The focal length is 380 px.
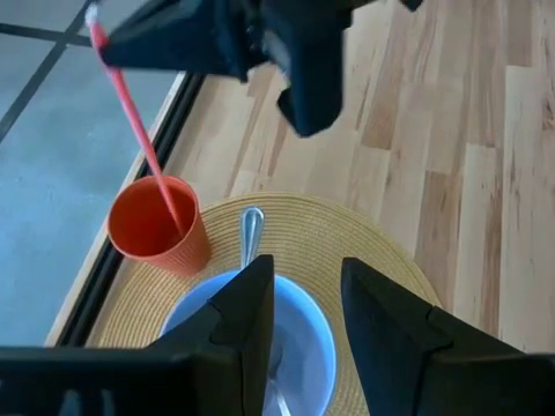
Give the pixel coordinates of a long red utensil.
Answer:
(134, 125)

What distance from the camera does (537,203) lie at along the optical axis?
420 millimetres

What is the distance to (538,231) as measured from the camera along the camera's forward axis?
40.5cm

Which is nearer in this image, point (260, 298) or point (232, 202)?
point (260, 298)

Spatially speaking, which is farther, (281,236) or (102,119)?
(102,119)

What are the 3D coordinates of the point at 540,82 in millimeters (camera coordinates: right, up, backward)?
(353, 168, -496)

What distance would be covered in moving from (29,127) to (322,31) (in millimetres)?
2104

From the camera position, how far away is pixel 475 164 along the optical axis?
44.9 centimetres

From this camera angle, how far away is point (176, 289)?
41.1cm

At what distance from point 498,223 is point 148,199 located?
37.7 centimetres

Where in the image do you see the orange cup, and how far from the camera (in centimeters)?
(154, 223), 39.2 centimeters

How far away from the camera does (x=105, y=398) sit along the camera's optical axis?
0.035 metres

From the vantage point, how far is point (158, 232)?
1.322ft

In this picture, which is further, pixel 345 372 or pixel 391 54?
pixel 391 54

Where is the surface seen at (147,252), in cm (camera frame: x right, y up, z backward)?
(-13.1, -4.5, -37.7)

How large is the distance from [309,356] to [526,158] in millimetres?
350

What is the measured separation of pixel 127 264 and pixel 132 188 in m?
0.122

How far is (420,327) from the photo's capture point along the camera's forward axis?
66 mm

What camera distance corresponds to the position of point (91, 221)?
155.5cm
